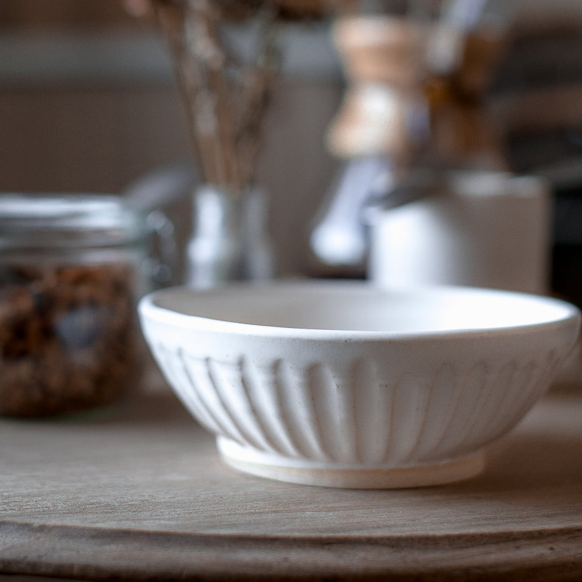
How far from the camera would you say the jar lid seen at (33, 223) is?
69.9 cm
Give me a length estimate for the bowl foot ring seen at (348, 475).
9.3 cm
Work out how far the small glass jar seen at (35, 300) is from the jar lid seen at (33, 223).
3.3 cm
